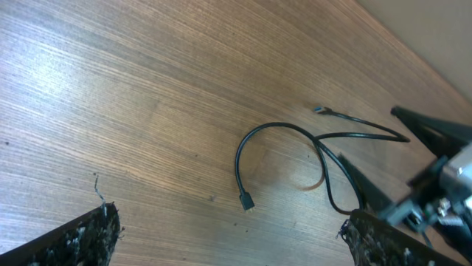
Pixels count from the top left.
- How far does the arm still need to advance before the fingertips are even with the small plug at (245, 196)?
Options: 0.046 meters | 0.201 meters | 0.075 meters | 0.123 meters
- 0.201 meters
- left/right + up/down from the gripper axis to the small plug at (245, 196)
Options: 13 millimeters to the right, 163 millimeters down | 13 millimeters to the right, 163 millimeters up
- 13 millimeters to the right, 163 millimeters down
